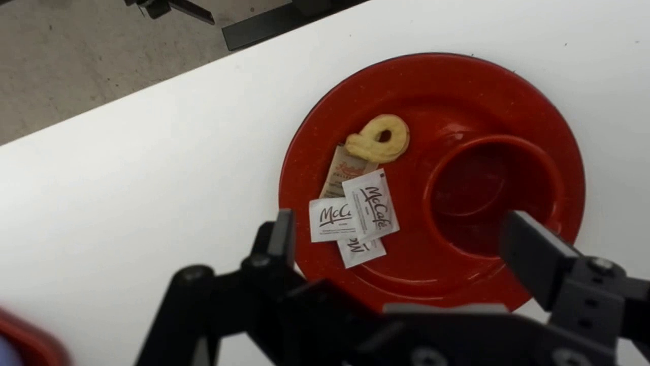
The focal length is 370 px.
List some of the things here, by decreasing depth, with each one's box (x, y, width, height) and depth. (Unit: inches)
- white sugar packet: [337, 238, 49, 30]; 13.8 in
- white sugar packet: [309, 197, 47, 45]; 13.7 in
- white sugar packet: [342, 169, 58, 73]; 13.5 in
- brown sugar packet: [319, 144, 59, 54]; 13.4 in
- yellow looped cookie: [345, 114, 65, 49]; 12.8 in
- red container: [418, 133, 147, 127]; 12.7 in
- red chip and dip plate: [279, 53, 306, 258]; 10.0 in

